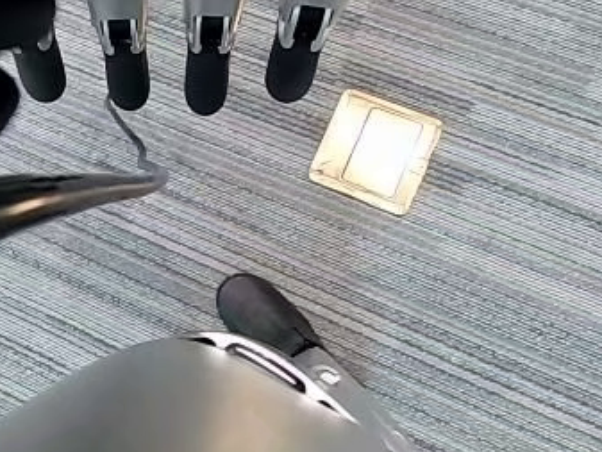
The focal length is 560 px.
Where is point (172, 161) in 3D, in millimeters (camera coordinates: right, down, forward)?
(-131, -67, 567)

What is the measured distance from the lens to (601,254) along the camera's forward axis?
610 millimetres

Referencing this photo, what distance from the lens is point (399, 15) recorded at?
2.046ft

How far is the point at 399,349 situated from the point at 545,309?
0.459ft

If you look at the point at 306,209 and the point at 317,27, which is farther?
the point at 306,209

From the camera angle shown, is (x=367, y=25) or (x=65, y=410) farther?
(x=367, y=25)

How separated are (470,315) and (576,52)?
280mm

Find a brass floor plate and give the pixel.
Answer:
[377,149]

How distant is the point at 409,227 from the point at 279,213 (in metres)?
0.126

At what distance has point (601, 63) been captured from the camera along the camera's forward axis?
25.05 inches

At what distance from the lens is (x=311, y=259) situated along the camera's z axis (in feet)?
1.885

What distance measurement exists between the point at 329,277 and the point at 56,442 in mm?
464

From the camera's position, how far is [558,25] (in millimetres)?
636

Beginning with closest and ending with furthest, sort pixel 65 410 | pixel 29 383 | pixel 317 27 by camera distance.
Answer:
pixel 65 410, pixel 317 27, pixel 29 383

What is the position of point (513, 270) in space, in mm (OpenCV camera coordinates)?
(196, 43, 598)

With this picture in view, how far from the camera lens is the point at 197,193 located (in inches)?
22.35

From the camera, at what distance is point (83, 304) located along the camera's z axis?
524mm

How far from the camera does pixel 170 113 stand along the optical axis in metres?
0.577
